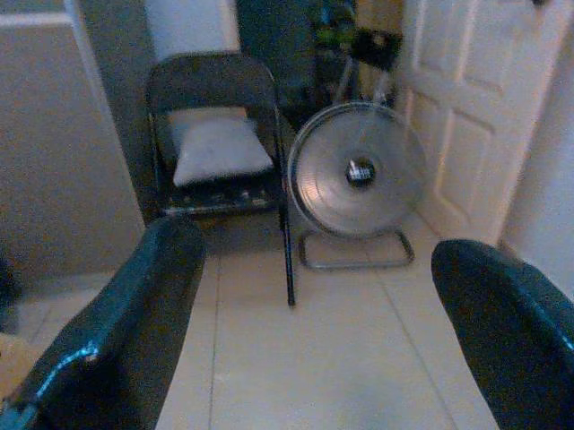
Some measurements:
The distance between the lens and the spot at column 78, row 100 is 865 mm.
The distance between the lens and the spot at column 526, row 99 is 928 mm.
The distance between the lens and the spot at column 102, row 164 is 953 mm.
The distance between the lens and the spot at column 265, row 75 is 1048 mm.
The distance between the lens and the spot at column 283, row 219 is 1054 mm.
